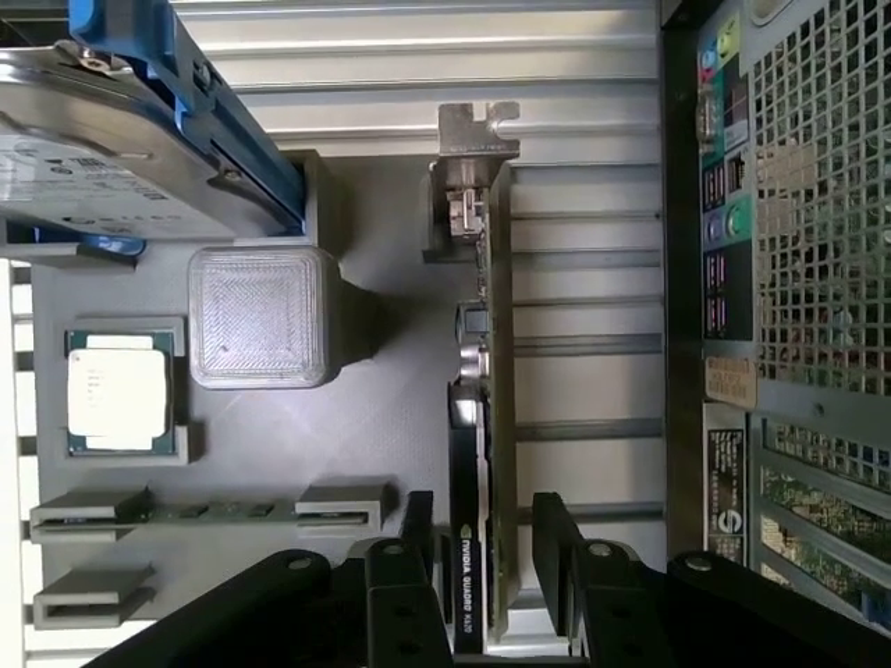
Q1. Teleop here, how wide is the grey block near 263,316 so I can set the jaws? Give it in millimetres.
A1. 30 mm

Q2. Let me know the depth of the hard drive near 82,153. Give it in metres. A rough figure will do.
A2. 0.14 m

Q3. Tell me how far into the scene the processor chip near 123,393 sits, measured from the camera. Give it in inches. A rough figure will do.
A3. 9 in

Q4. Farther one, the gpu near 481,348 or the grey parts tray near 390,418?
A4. The grey parts tray

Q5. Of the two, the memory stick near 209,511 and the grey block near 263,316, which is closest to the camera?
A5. The grey block

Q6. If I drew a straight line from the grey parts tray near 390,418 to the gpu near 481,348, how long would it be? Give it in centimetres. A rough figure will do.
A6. 9 cm

